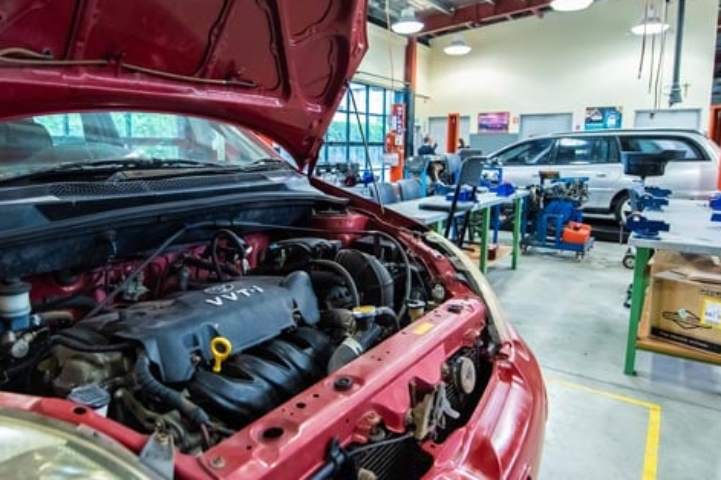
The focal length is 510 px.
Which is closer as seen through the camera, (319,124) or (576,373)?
(319,124)

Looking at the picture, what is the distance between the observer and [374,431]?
0.96 metres

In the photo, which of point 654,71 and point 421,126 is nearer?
point 654,71

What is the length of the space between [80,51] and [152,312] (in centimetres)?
72

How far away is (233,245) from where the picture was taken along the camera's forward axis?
5.31 ft

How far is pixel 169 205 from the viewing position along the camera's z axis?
54.0 inches

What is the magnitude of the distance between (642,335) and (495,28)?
11.3 metres

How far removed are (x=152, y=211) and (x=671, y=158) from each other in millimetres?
7173

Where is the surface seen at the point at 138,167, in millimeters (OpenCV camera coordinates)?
(-714, -234, 1552)

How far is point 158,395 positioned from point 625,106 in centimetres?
1269

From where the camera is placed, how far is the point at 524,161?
831cm

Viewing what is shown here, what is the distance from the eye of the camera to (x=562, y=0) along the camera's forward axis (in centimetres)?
788

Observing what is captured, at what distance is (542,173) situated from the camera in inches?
265

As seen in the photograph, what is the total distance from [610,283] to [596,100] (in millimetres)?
8236

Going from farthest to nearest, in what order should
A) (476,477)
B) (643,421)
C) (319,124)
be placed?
(643,421) > (319,124) > (476,477)

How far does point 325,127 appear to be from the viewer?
2.02 meters

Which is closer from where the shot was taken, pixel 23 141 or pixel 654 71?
pixel 23 141

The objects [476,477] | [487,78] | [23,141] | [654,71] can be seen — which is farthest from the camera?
[487,78]

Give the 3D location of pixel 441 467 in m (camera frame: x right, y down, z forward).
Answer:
(0.14, 0.40, 0.97)

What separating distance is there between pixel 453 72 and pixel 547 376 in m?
11.8

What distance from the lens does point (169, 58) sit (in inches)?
55.9

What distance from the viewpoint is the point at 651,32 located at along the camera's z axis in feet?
33.1

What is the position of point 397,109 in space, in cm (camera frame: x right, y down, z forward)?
(69, -273, 1051)
